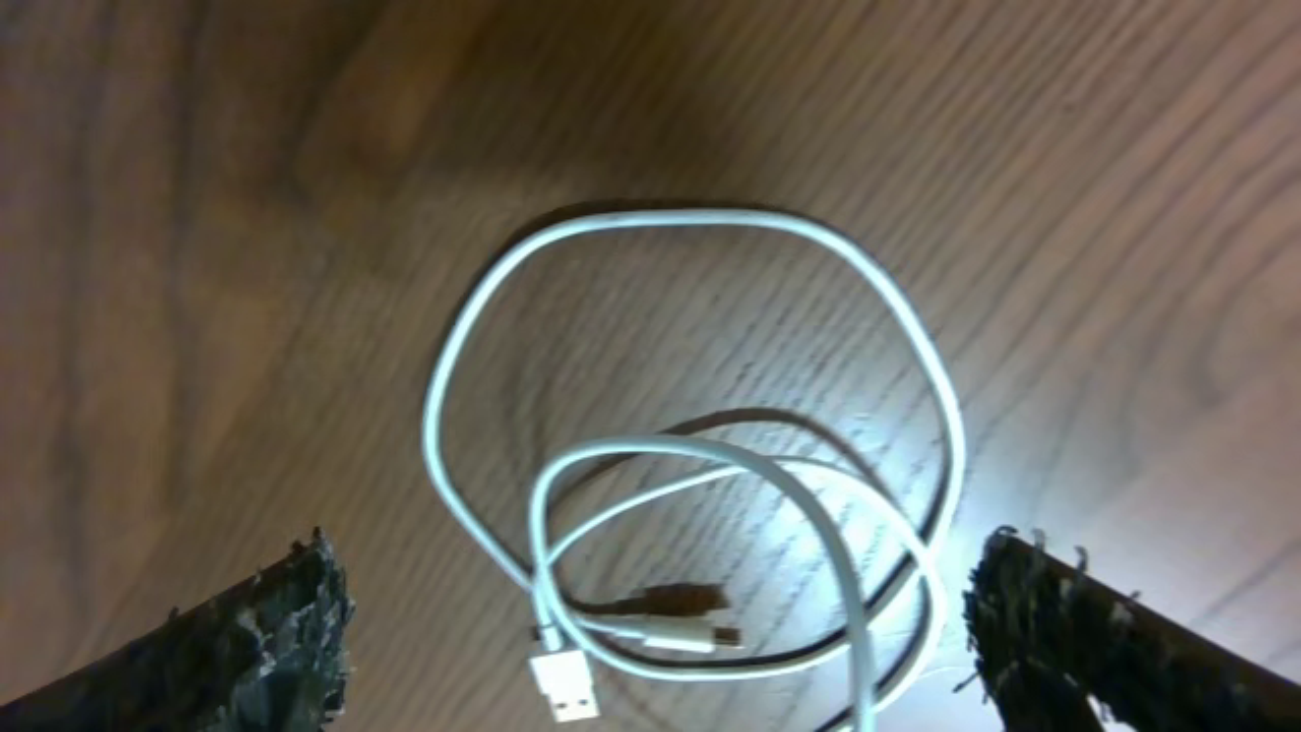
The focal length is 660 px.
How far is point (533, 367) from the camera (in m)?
0.145
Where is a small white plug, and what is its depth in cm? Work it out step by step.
Position in the image: (562, 672)
Opposite edges: (542, 691), (592, 681)
Size in pixels = √((592 − 542)² + (691 − 681)²) = 51 px
Physical size ≈ 1.4 cm
Distance = focal length × physical size ÷ size in pixels = 660 × 1.4 ÷ 51 = 18.1 cm
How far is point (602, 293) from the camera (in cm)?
14.0
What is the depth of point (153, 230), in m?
0.134
